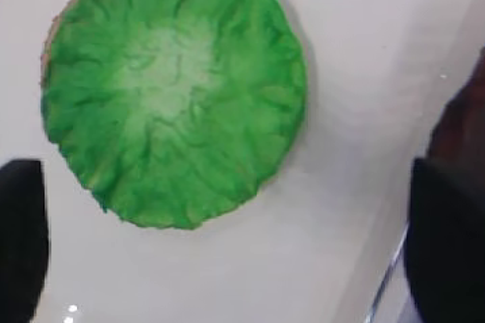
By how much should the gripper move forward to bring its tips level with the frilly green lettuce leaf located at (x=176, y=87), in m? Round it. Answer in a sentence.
Projected onto the approach axis, the distance from the fingertips to the frilly green lettuce leaf located at (x=176, y=87) comes to 0.16 m.
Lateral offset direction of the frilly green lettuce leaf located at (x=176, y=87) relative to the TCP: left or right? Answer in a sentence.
To grasp the frilly green lettuce leaf located at (x=176, y=87), the jaws have to slide left.
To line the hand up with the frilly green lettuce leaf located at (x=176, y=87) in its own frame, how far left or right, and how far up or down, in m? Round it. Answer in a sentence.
The in-plane displacement from the gripper axis to the frilly green lettuce leaf located at (x=176, y=87) amounts to 0.02 m left and 0.05 m down.
